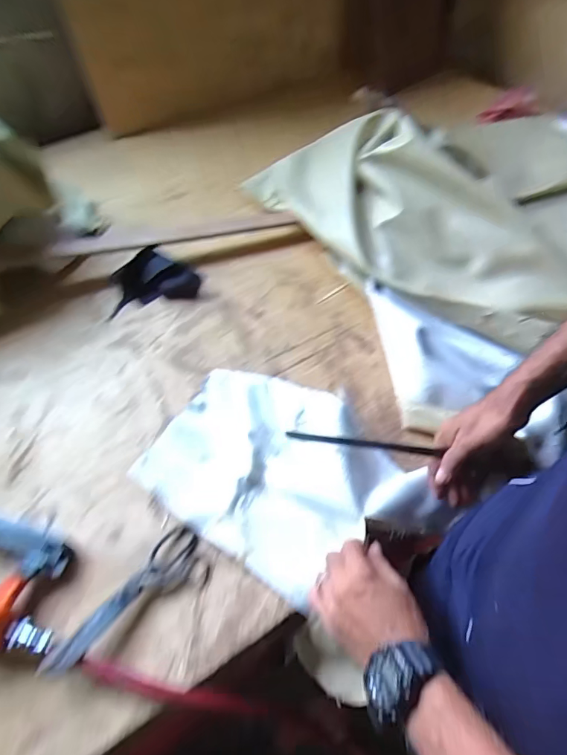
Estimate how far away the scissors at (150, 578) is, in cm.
47.1
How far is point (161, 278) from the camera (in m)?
0.729
